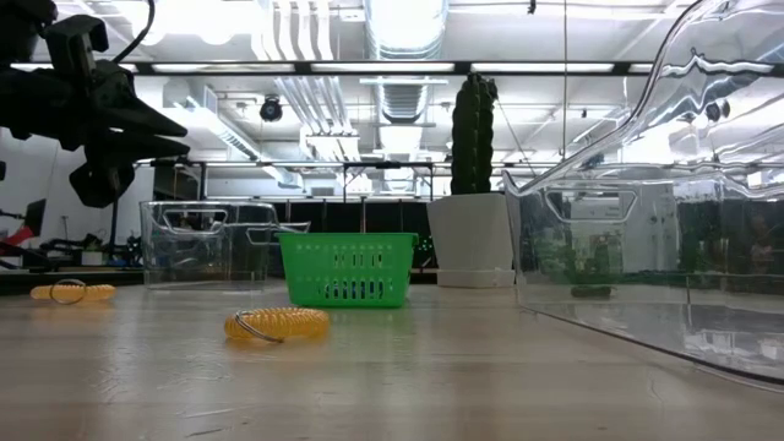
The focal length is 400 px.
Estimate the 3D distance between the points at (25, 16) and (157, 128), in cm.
15.3
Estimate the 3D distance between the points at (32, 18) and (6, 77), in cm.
6.6
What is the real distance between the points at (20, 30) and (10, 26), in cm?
0.7
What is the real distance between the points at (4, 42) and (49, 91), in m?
0.068
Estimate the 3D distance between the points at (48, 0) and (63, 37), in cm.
12.3
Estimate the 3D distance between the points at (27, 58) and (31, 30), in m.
0.030
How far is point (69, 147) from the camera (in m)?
0.383
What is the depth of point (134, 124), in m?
0.375
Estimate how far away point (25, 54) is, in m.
0.392
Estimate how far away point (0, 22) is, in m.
0.360
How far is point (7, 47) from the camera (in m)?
0.374
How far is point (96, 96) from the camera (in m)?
0.354
